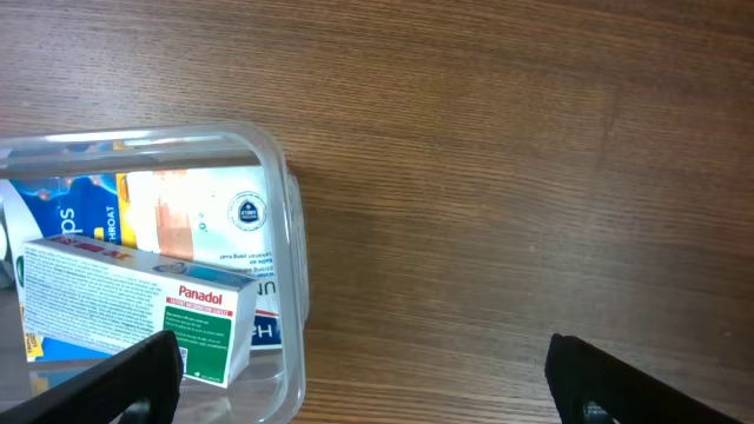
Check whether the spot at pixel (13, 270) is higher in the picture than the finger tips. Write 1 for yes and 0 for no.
1
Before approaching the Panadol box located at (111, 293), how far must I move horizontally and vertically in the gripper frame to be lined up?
left 12.9cm / down 4.3cm
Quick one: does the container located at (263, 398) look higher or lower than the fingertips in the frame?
lower
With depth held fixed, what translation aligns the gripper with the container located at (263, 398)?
left 5.1cm / down 8.1cm
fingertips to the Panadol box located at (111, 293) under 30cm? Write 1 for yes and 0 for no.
1
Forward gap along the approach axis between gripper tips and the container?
approximately 5.2cm
